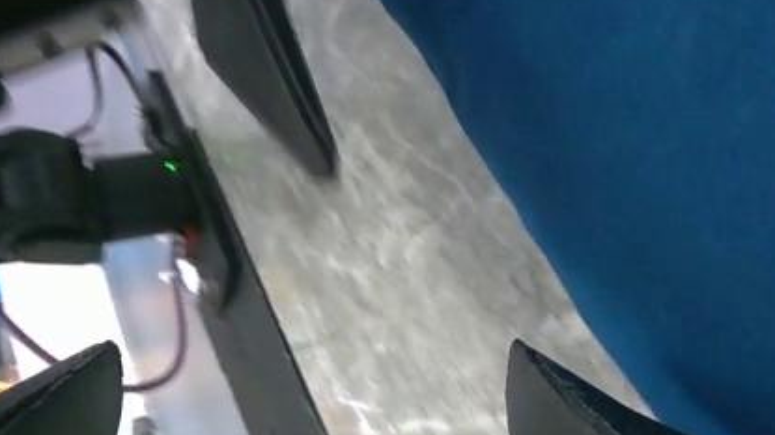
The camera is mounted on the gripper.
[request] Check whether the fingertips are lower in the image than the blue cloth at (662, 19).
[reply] Yes.
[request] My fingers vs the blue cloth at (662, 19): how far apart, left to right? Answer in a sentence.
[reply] The lateral offset of the blue cloth at (662, 19) from the gripper fingertips is 7.5 centimeters right.
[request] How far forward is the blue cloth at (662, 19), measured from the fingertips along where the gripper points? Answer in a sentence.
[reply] Measured along the approach axis, the fingertips are short of the blue cloth at (662, 19) by 6.2 centimeters.
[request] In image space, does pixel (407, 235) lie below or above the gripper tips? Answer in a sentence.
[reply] In the image, pixel (407, 235) is above the gripper tips.
